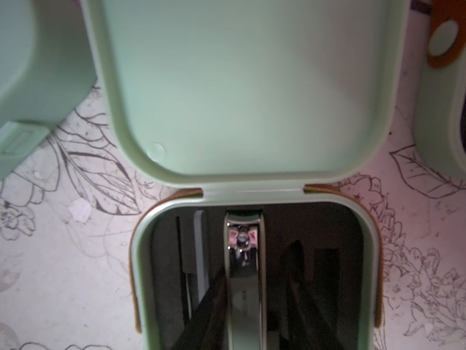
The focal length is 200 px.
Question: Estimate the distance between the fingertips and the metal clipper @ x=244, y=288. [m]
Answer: 0.010 meters

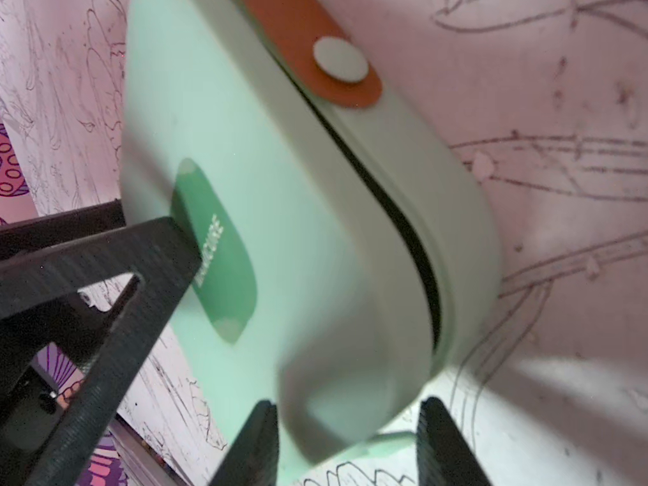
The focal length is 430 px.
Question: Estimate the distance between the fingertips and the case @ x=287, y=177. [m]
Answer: 0.054 meters

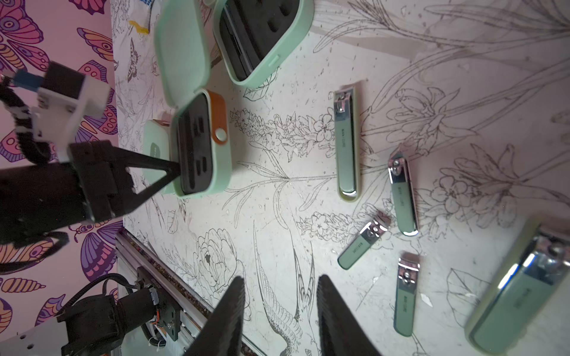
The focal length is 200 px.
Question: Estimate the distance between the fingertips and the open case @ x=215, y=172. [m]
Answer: 0.137 meters

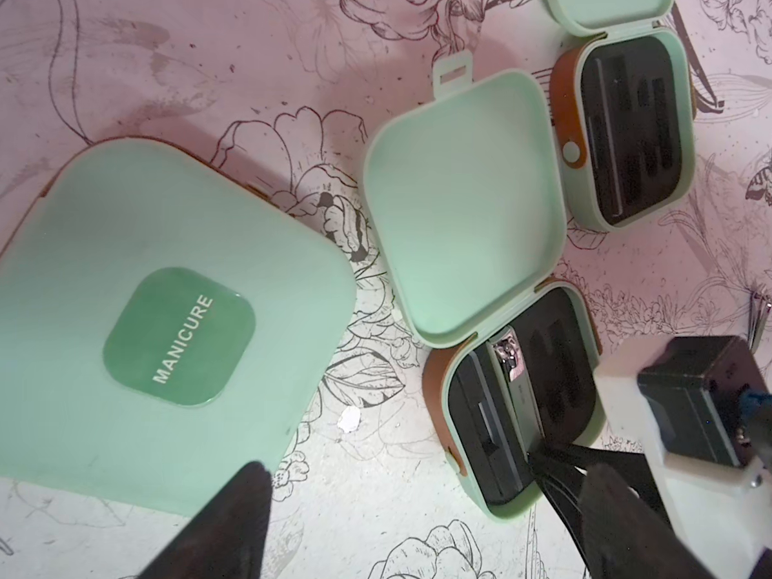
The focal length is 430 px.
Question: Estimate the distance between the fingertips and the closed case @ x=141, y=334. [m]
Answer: 0.108 meters

